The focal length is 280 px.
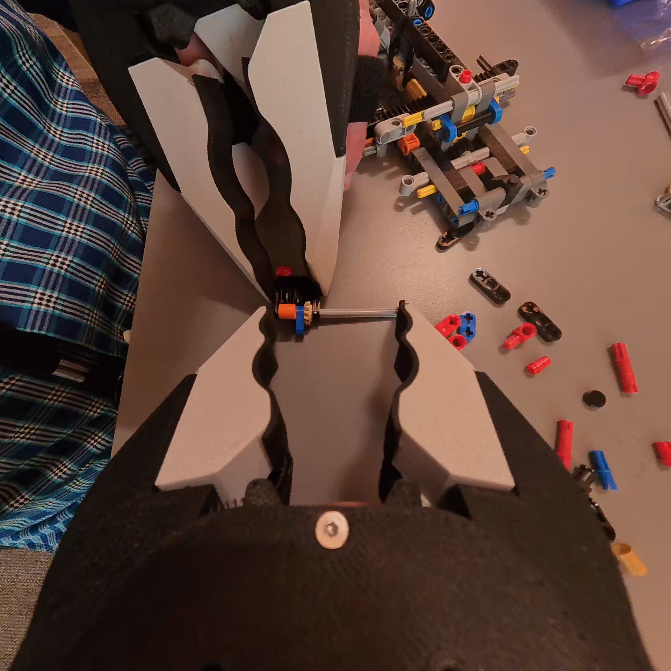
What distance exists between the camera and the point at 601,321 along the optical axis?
0.469 ft

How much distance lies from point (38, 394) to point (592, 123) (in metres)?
0.342

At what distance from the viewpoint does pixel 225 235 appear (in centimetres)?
13.0

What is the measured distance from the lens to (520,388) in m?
0.139

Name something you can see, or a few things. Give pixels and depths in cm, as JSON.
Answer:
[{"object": "thin grey axle", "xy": [357, 313], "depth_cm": 15.0}, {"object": "assembly", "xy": [296, 303], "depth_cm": 14.8}, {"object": "plaid shirt", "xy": [65, 217], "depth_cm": 14.2}, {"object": "large part-built lego chassis", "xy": [468, 145], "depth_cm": 16.1}, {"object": "grey table", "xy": [363, 247], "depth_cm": 16.4}]

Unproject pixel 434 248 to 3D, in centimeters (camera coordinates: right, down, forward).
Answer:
(5.6, -5.0, 16.1)

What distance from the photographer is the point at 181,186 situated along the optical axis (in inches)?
4.76

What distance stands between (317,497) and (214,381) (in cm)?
8.5

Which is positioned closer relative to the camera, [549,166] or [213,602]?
[213,602]

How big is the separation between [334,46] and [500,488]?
13.1 centimetres

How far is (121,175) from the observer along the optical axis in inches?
6.67

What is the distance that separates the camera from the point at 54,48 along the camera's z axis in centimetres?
16.9

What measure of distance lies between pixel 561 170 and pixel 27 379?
0.303 m

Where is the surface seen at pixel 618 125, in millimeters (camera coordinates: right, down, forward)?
(170, -126, 169)

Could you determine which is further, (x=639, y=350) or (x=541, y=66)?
(x=541, y=66)

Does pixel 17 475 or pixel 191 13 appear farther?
pixel 17 475

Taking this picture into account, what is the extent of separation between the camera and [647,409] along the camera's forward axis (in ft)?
0.432

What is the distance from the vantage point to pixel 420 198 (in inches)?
6.64
